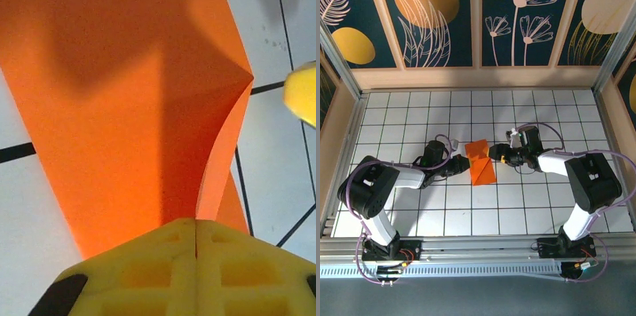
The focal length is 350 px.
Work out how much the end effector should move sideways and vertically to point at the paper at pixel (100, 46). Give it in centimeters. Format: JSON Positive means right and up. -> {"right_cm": -3.3, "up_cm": 3.6}
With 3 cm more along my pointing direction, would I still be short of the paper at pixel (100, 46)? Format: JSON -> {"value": true}
